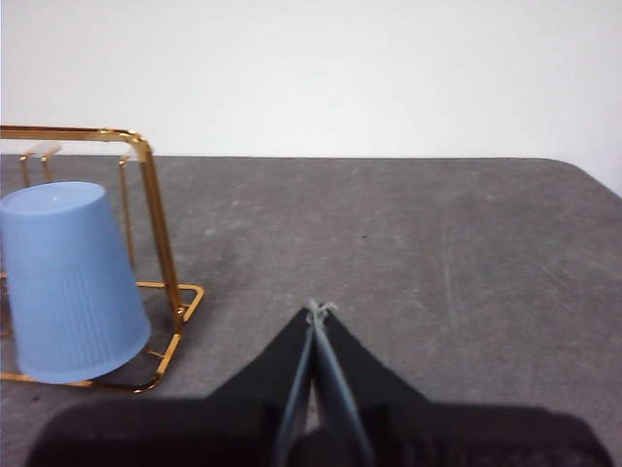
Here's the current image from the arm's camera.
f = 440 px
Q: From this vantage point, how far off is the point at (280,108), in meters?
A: The depth is 0.727 m.
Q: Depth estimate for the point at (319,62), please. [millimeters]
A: Roughly 695 mm.
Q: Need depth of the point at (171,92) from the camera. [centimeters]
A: Roughly 71.4 cm from the viewpoint.
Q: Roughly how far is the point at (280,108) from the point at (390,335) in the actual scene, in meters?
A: ~0.479 m
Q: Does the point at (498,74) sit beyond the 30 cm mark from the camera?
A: yes
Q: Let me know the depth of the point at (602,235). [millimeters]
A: That's 519 mm.
